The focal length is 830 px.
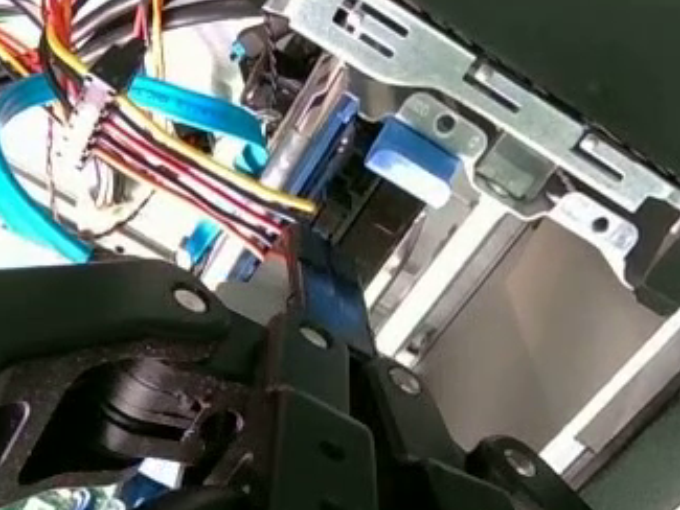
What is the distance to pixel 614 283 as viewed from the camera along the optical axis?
22.3 centimetres

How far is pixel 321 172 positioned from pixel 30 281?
3.22 inches

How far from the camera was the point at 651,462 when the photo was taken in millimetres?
165

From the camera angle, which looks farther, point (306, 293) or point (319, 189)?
point (319, 189)

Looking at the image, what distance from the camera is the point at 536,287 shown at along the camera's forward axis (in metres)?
0.282

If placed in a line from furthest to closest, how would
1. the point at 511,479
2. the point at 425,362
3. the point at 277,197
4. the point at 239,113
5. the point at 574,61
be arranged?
1. the point at 425,362
2. the point at 239,113
3. the point at 277,197
4. the point at 574,61
5. the point at 511,479

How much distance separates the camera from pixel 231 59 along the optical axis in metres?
0.306

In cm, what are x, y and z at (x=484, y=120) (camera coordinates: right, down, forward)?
(2.6, -2.5, 15.9)

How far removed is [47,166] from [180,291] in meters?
0.220

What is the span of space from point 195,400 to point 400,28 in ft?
0.233

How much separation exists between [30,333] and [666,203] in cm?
11.6

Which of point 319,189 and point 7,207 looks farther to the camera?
point 319,189

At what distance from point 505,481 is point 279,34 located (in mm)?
196

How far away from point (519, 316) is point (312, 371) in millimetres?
180

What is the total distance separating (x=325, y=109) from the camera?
17.3 centimetres

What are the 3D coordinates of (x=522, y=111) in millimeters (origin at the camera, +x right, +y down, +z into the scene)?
(30, -24, 146)

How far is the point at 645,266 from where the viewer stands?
0.520ft

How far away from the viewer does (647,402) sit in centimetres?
16.5

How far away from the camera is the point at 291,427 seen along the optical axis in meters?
0.092

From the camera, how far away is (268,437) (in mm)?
90

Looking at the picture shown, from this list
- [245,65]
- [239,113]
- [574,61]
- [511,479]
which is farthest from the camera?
[245,65]

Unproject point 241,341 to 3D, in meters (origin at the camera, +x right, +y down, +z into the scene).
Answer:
(-0.014, 0.013, 0.118)

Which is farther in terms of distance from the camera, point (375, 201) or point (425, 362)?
point (425, 362)
